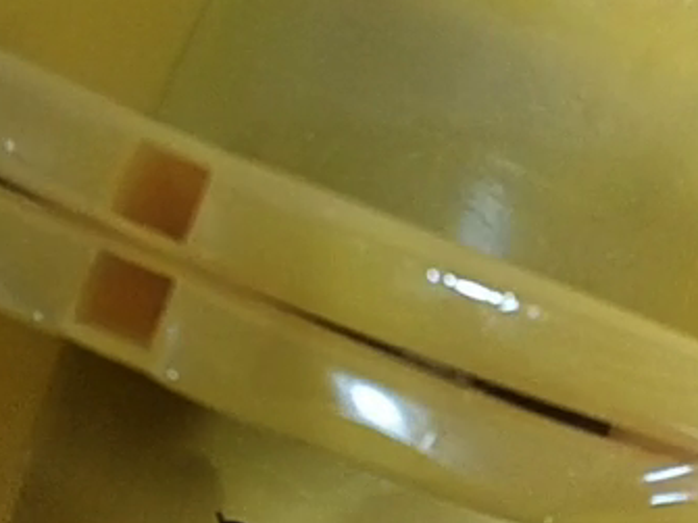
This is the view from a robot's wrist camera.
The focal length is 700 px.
How far does the point at (15, 136) lie from the point of view of this shot in centimeters? No need to be exact. Just the number.
7
Say whether the point at (334, 303) sits closer to the lens than the point at (309, 34) does. Write 1 for yes and 0 for no.
1
The point at (288, 167) nearer to the lens than the point at (642, 457)? Write 1 for yes and 0 for no.
0
Distance of the point at (84, 205) from the lens in centimeters? No need to be exact. Just the number.
7
Camera-to-point at (142, 301) range in centimeters? No need to be exact. Just the number.
7
